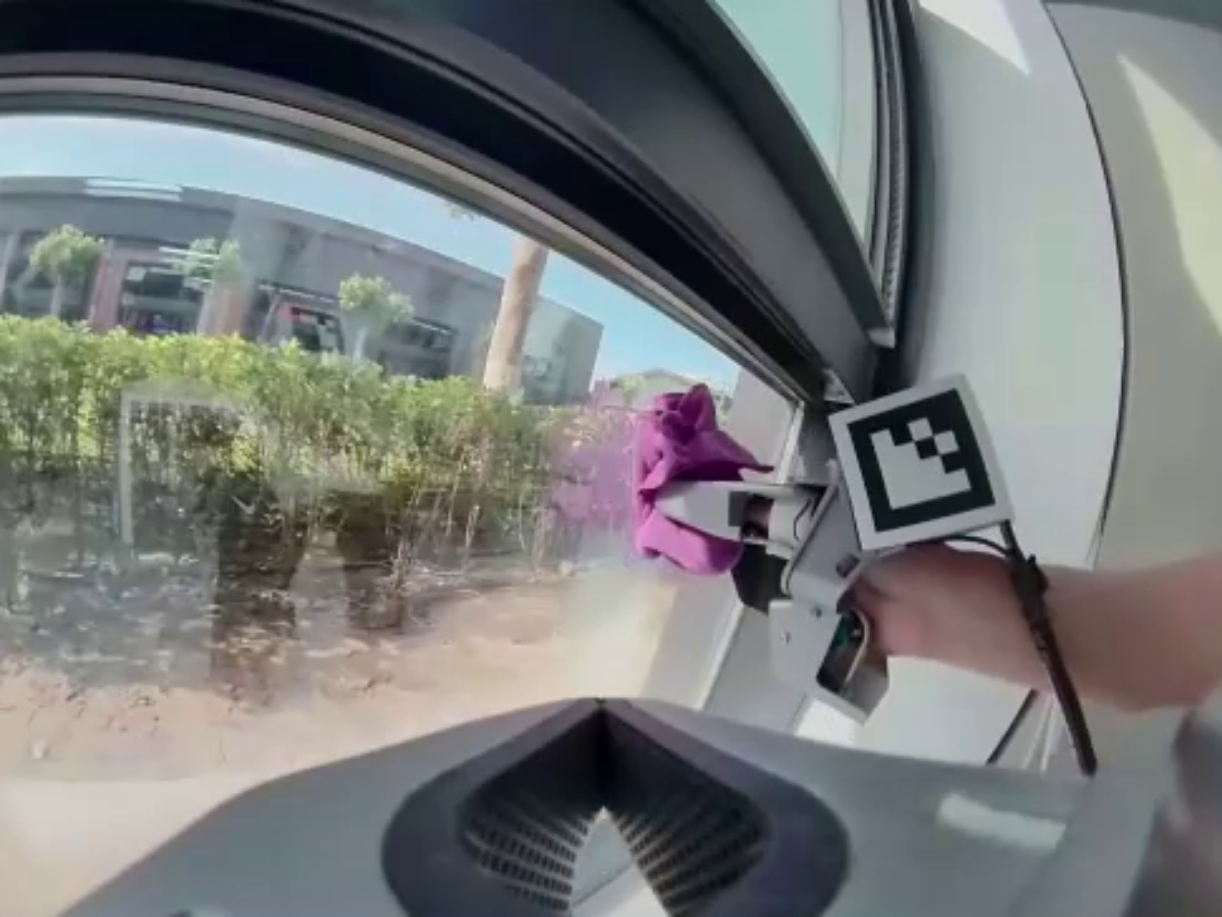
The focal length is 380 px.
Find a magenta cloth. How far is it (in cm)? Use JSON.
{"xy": [679, 437], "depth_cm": 24.1}
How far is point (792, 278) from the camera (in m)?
0.234
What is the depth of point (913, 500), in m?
0.127
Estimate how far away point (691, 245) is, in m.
0.208
